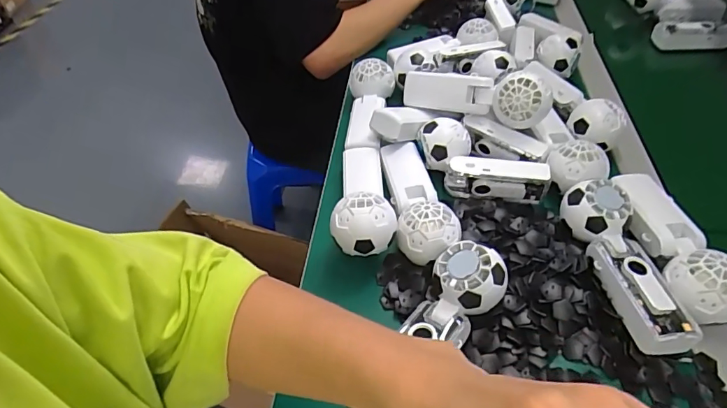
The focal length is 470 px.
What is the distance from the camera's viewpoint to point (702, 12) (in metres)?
0.787

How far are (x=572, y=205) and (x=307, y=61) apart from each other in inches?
18.30

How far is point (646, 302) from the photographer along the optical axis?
1.292ft

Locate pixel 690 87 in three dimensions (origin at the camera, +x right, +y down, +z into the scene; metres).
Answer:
(0.572, -0.204, 0.824)

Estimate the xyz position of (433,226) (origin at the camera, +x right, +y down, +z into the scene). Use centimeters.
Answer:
(6.7, 2.1, 45.0)

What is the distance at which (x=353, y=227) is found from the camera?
435 millimetres

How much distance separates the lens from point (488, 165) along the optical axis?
0.509 metres

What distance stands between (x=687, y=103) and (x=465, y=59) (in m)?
0.478

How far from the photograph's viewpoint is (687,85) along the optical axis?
2.698 feet

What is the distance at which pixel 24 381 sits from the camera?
0.219 meters

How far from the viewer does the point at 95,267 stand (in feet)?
0.875

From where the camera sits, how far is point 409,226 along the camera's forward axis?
17.76 inches

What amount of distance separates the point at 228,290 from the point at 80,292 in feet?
0.307

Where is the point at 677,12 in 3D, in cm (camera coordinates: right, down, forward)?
(52.1, -31.9, 78.2)

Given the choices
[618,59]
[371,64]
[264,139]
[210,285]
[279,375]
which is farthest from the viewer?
[264,139]

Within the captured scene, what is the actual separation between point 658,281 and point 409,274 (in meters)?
0.217

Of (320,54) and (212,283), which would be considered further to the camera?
(320,54)

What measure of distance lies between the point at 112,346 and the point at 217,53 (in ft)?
2.636

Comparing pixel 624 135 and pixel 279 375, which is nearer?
pixel 279 375

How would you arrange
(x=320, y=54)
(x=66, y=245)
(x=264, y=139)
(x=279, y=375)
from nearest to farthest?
(x=66, y=245) → (x=279, y=375) → (x=320, y=54) → (x=264, y=139)

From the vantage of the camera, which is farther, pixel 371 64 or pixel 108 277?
pixel 371 64

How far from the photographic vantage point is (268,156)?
1.159 meters

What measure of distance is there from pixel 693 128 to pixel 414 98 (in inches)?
24.23
